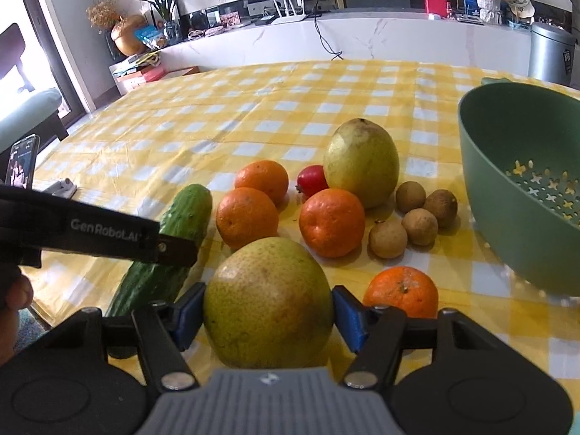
**Would a gripper nudging the cucumber straight to the image's vertical midline push it left or right?**
Right.

**If the orange at pixel (332, 220)'s image x-coordinate (increasing rightward) were mistakenly reported using the cucumber's, would the value be too small or too large?**
Too small.

**If the camera swivels sideways, in which direction, right or left, is the yellow checked cloth at pixel (171, 134) lost before it is ever centred?**
Right.

